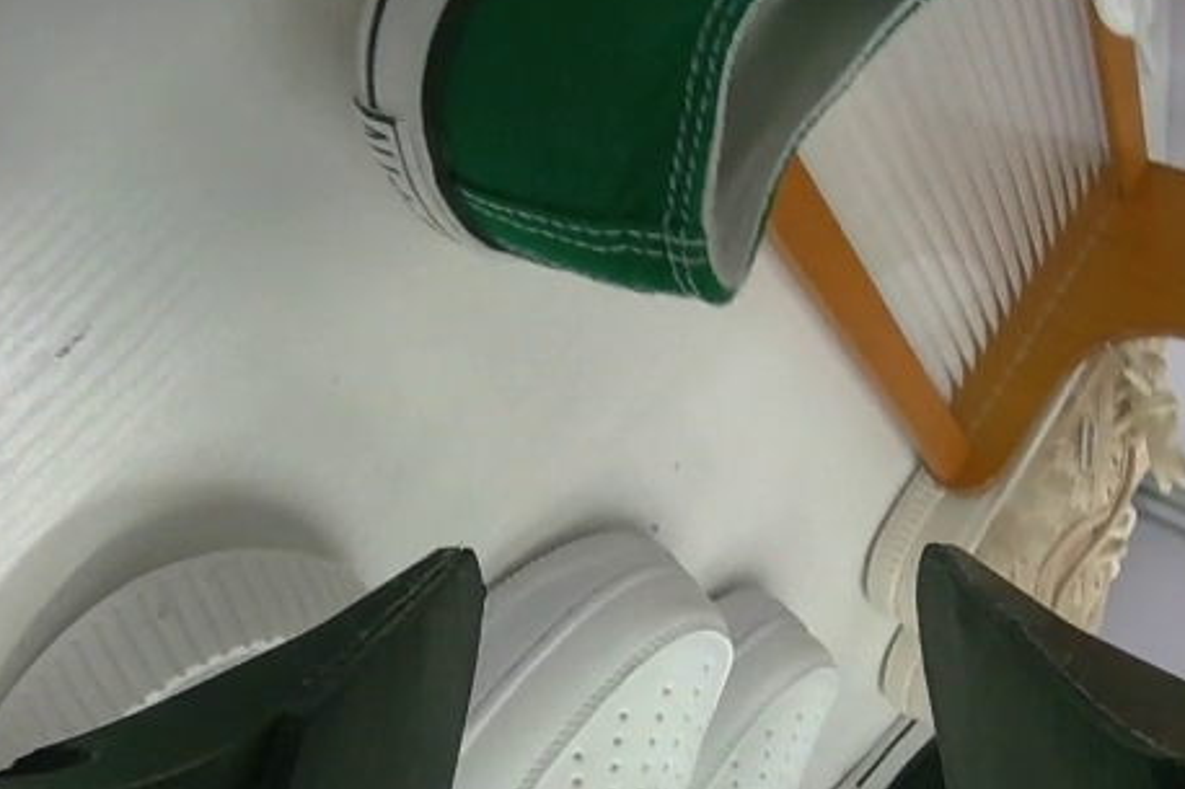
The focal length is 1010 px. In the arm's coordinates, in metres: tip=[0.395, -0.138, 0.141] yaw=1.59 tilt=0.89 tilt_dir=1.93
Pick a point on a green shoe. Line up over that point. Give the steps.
Green shoe: pixel (614, 29)
Spot straight below the gripper: (266, 317)
Offset right in the picture ≈ 0.031 m
Offset up in the picture ≈ 0.064 m
Picture right, in the arm's axes = (cos(yaw), sin(yaw)) = (cos(1.59), sin(1.59)) = (-0.019, 1.000)
Picture up, in the arm's axes = (-sin(yaw), cos(yaw)) = (-1.000, -0.019)
Move = offset right × picture right + offset up × picture up = 0.031 × (-0.019, 1.000) + 0.064 × (-1.000, -0.019) = (-0.065, 0.030) m
Target = tip + move = (0.395, -0.138) + (-0.065, 0.030) = (0.330, -0.108) m
Length of the move = √((-0.065)² + 0.030²) = 0.072 m
Lined up before the move (within 0.02 m)? 0.072 ≥ 0.02, so no
